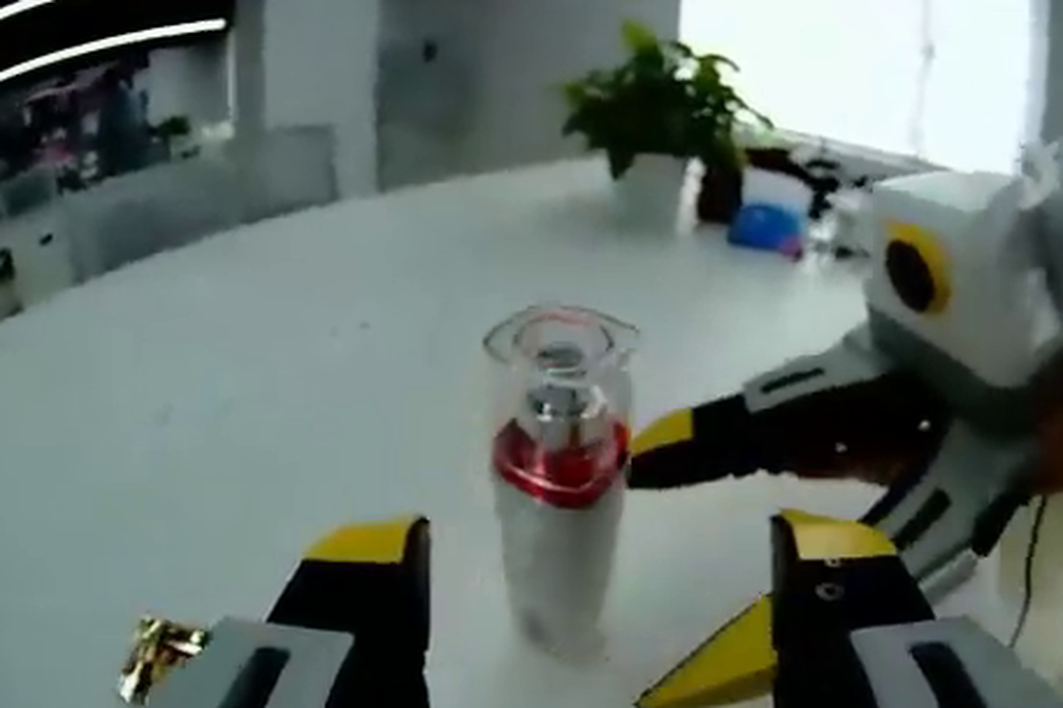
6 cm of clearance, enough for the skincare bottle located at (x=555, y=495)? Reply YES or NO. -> YES
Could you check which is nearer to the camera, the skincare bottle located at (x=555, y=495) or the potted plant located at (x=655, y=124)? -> The skincare bottle is the nearer one.
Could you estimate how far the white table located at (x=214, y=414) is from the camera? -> About 321 mm.
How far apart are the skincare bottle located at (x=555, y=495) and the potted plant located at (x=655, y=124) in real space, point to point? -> Approximately 777 mm.
